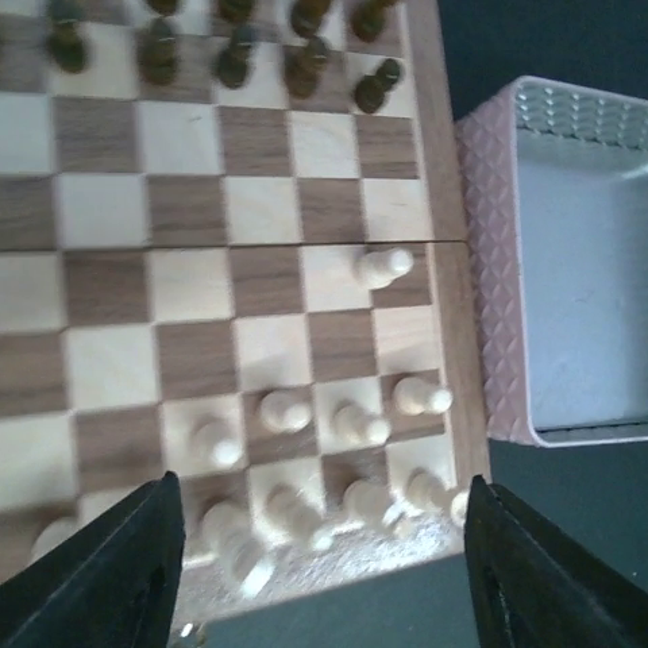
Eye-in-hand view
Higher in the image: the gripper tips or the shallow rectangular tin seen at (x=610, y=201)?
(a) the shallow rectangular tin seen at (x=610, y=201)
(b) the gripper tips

a

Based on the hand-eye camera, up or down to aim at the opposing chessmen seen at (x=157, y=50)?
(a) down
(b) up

b

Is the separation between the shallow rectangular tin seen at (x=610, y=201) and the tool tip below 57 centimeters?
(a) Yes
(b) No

a

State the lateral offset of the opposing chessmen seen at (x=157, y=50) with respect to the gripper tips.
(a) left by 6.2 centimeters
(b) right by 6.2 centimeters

a

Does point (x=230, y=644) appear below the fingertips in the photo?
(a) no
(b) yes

b

